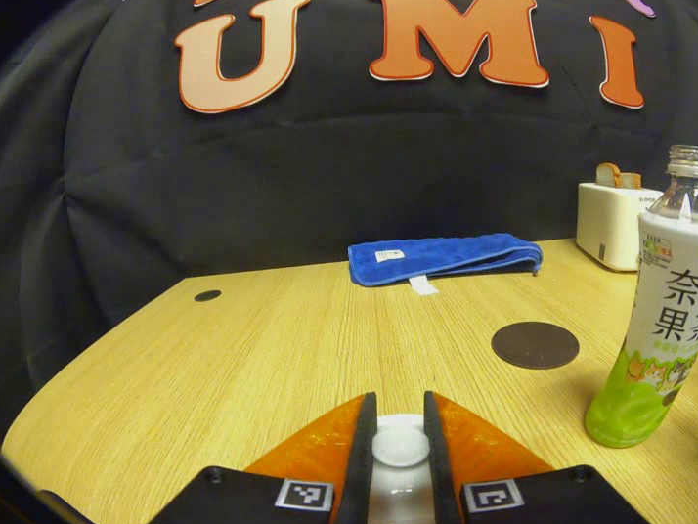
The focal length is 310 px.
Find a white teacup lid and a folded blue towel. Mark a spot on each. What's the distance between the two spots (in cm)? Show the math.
White teacup lid: at (401, 486), depth: about 9.0 cm
Folded blue towel: at (440, 260), depth: about 58.7 cm
Offset in the image plane: about 13.4 cm
Depth offset = 58.7 - 9.0 = 49.7 cm
Total distance = sqrt(offset in the image plane^2 + depth offset^2) = sqrt(13.4^2 + 49.7^2) = 51.5 cm
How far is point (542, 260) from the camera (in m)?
0.570
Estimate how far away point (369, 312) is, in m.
0.456
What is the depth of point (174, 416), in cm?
21.4
